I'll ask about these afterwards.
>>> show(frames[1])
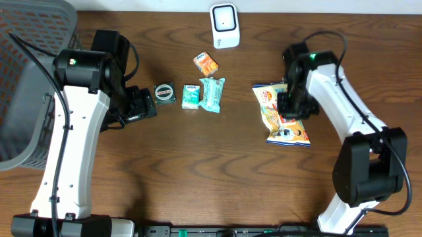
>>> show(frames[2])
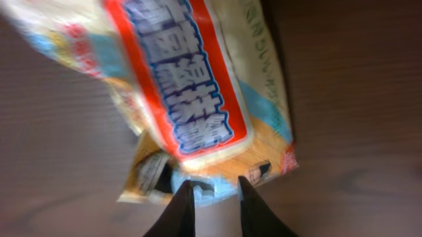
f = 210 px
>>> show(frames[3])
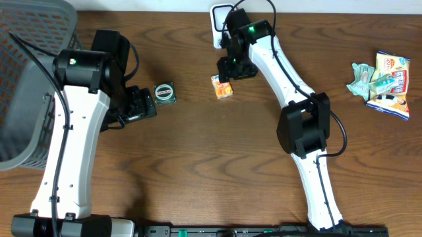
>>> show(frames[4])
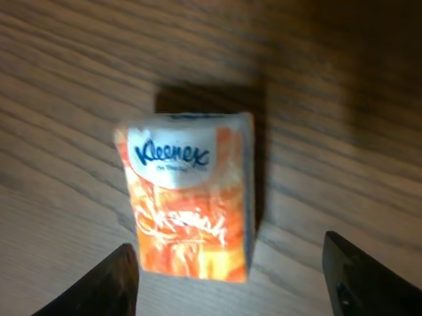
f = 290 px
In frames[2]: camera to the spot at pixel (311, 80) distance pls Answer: The scene depth at the spot at pixel (311, 80) is 16 centimetres.
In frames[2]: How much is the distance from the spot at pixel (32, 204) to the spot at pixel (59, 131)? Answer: The distance from the spot at pixel (32, 204) to the spot at pixel (59, 131) is 10 centimetres.
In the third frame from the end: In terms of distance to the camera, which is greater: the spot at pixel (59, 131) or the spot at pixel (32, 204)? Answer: Of the two, the spot at pixel (59, 131) and the spot at pixel (32, 204), the farther is the spot at pixel (32, 204).
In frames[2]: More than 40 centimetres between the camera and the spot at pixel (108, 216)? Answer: No.
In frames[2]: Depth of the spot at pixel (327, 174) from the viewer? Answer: Along the camera's viewing axis, the spot at pixel (327, 174) is 21 centimetres out.
